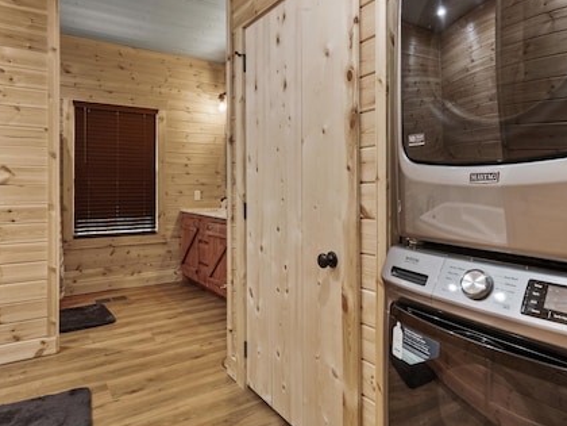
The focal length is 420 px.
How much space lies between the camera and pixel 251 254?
2393 millimetres

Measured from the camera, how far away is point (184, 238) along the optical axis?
16.7 ft

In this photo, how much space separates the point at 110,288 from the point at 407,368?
4.28 metres

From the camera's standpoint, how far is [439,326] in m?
1.07

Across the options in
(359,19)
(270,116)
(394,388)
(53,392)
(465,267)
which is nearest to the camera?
(465,267)

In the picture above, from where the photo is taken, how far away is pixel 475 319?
0.97 metres

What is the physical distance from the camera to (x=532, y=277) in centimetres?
89

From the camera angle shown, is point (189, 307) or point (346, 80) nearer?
point (346, 80)

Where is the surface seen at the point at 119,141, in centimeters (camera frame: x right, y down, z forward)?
(-187, -83, 485)

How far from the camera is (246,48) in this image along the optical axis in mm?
2364

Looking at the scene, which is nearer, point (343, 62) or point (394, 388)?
point (394, 388)

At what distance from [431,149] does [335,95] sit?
62 cm

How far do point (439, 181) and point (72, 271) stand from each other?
448 cm

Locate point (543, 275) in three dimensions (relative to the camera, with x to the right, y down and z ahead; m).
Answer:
(0.55, 0.13, 0.88)

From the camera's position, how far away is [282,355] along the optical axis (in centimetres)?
212

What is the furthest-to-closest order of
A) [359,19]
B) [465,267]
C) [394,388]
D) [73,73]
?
[73,73] → [359,19] → [394,388] → [465,267]

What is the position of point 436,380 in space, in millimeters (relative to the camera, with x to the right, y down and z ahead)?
(402, 435, 1112)

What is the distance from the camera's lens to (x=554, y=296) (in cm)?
84

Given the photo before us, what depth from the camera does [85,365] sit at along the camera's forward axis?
289cm

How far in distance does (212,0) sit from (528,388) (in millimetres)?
3685

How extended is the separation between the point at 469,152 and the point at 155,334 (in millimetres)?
3031

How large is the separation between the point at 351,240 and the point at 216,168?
403cm

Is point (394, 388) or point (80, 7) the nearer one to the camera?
point (394, 388)
